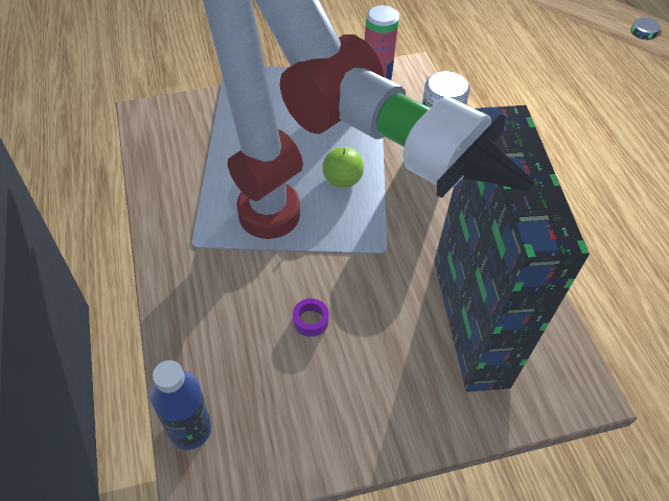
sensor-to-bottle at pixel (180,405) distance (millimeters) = 663
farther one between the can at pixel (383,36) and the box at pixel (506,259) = can
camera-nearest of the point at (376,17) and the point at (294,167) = point at (294,167)
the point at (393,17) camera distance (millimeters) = 1038
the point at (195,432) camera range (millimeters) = 719
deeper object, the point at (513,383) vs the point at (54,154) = point at (54,154)
